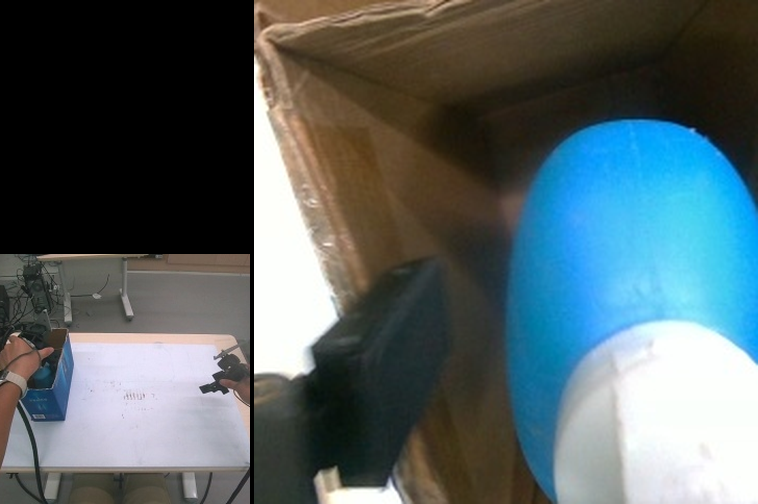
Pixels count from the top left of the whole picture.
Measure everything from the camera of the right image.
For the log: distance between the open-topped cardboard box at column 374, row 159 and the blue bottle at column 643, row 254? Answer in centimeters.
~7cm

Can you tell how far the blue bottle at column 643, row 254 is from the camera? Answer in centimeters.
~8cm

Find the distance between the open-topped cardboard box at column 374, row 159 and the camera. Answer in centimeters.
~11cm

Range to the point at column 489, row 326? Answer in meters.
~0.18m

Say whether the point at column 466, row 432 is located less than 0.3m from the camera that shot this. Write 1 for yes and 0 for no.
1

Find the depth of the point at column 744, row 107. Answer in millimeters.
~118mm

